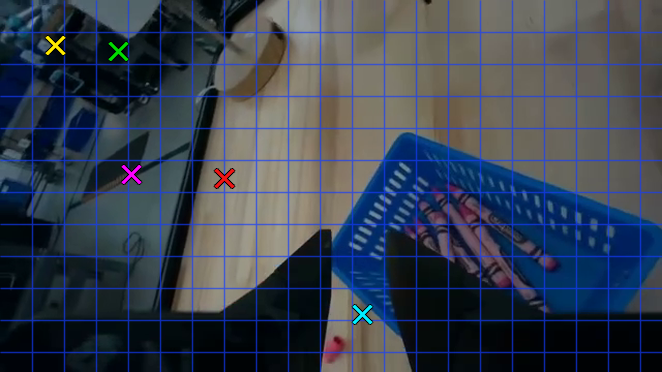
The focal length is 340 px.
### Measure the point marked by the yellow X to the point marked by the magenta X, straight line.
About 1.35 meters.

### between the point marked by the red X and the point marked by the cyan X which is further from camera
The point marked by the red X.

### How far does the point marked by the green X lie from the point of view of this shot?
About 3.44 meters.

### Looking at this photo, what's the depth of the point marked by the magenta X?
About 3.24 meters.

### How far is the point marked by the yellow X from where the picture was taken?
About 3.08 meters.

